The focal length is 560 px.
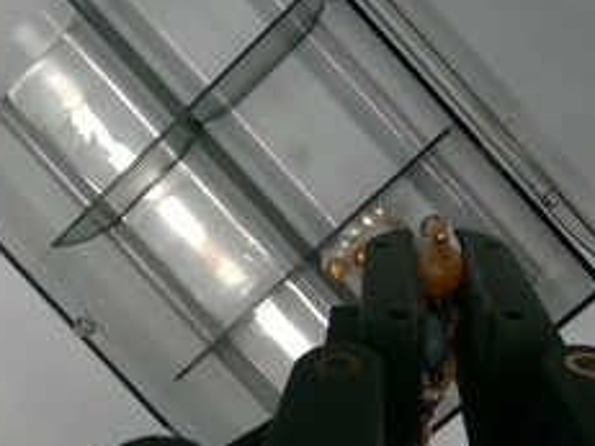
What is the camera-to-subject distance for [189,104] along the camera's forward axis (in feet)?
0.687

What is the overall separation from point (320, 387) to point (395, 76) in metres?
0.147

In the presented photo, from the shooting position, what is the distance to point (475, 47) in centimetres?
18.7

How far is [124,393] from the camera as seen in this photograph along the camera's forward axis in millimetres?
223

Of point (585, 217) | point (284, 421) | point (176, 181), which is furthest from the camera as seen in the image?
point (176, 181)

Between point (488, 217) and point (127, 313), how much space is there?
137 millimetres

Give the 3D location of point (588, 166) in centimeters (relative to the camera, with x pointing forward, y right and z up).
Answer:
(18.0, 10.0, 2.0)

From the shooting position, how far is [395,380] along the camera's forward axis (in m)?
0.077

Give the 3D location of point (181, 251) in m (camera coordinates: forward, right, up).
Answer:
(0.213, -0.041, -0.011)

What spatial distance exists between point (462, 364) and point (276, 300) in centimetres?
12.2

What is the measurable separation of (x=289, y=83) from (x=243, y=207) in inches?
1.83

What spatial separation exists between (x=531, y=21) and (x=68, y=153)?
0.560 feet

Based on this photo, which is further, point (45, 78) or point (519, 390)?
point (45, 78)

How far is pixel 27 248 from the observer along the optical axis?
0.629ft

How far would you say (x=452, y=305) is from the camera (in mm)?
99

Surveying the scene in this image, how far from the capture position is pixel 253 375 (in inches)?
8.27

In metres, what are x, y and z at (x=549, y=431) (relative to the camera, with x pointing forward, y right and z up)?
(0.065, 0.032, -0.026)

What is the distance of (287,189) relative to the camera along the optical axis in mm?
203

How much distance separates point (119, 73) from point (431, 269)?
15.7 cm

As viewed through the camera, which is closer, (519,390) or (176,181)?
(519,390)

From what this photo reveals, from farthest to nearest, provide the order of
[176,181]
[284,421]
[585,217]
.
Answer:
1. [176,181]
2. [585,217]
3. [284,421]

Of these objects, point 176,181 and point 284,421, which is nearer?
point 284,421

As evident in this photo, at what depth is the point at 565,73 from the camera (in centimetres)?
18.1
